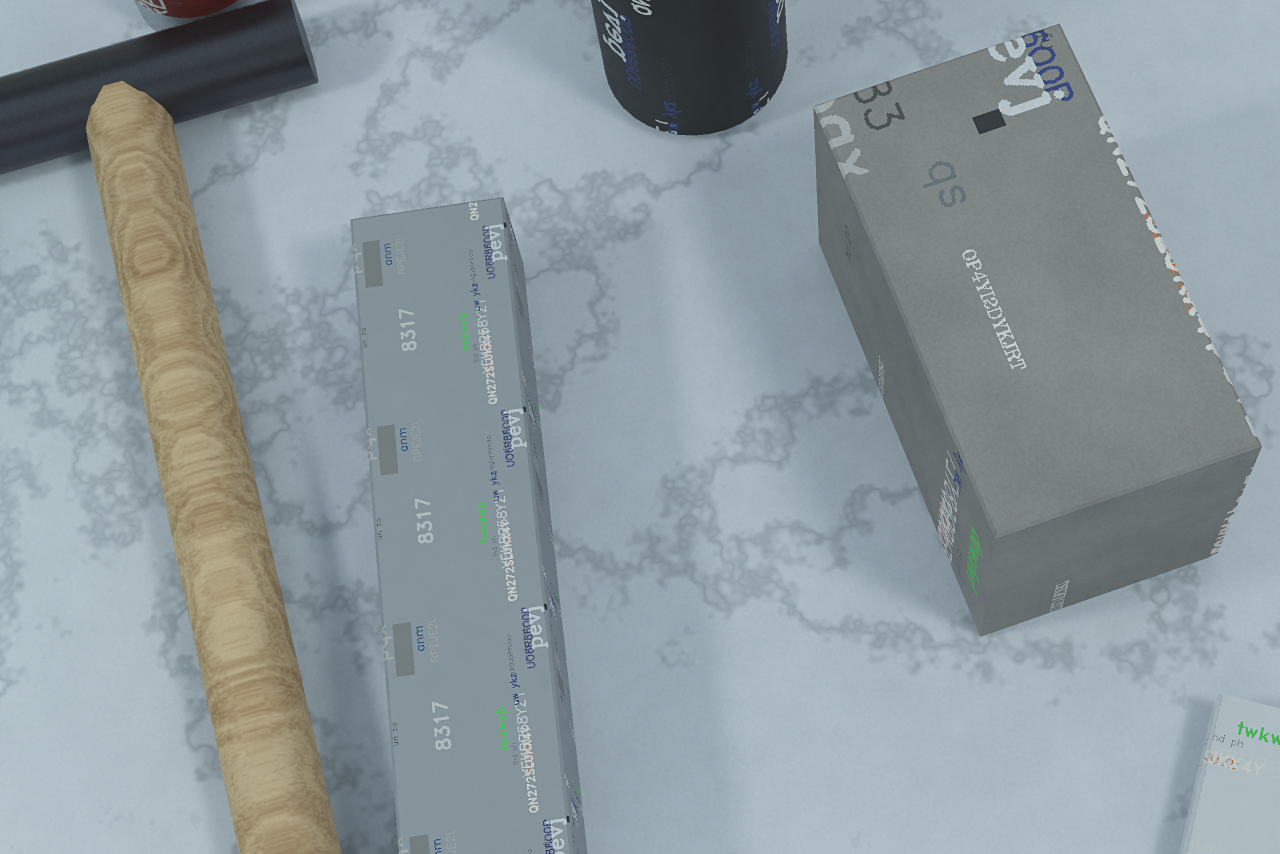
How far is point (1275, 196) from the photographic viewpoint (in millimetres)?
649

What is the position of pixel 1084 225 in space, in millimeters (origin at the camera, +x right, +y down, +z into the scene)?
(107, -49, 565)

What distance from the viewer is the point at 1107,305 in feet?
1.827

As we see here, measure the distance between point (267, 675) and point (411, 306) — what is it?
0.102 metres

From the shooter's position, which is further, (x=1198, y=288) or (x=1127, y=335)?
(x=1198, y=288)

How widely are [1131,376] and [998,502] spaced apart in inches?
1.76

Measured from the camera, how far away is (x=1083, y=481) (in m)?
0.541

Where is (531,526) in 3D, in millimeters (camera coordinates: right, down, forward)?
(-27, 25, 587)

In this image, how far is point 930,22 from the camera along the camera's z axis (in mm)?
680

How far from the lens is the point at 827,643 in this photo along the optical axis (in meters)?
0.611

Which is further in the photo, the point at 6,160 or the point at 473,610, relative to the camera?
the point at 6,160

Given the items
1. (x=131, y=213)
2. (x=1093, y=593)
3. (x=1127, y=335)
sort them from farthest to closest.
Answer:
(x=131, y=213)
(x=1093, y=593)
(x=1127, y=335)

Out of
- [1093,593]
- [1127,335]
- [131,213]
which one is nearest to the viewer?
[1127,335]

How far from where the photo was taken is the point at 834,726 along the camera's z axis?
1.977ft

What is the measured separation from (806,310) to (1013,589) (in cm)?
11.0

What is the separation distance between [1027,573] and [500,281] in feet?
0.512

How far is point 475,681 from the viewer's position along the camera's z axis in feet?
1.879

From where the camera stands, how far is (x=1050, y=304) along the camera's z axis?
21.98 inches

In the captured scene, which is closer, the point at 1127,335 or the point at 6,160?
the point at 1127,335

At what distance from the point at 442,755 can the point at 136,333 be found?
15.6 centimetres

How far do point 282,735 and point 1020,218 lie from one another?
0.733 ft

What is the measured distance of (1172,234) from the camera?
0.647 meters

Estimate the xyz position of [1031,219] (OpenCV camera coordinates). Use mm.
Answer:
(95, -50, 567)
